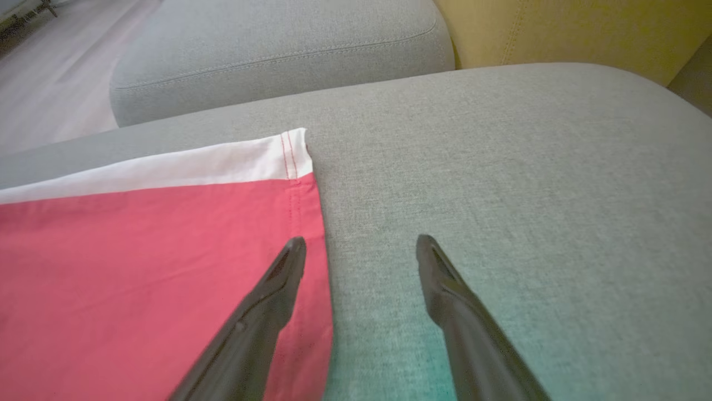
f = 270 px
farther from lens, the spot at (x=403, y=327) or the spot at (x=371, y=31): The spot at (x=371, y=31)
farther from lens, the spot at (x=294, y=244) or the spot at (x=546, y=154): The spot at (x=546, y=154)
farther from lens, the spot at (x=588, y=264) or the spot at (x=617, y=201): The spot at (x=617, y=201)
